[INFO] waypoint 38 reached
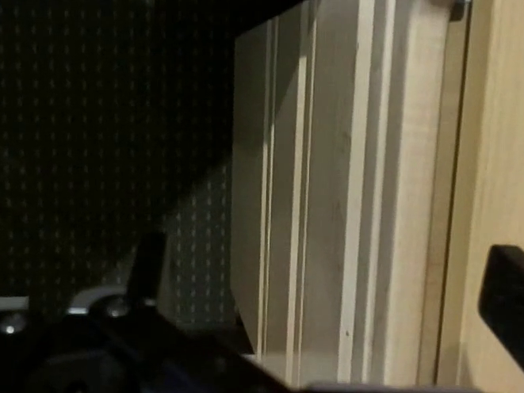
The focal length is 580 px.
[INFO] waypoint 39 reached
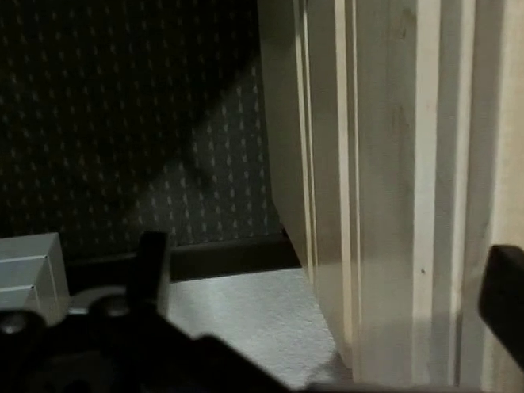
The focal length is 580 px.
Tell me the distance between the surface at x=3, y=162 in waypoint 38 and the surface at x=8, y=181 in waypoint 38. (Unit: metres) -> I'd say 0.032 m.
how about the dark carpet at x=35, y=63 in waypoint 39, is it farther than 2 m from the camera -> no
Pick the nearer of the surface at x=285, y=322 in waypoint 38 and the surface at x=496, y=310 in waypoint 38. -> The surface at x=496, y=310 in waypoint 38 is nearer the lens.
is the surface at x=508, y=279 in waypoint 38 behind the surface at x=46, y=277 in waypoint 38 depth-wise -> no
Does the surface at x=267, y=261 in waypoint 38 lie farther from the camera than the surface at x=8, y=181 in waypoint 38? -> no
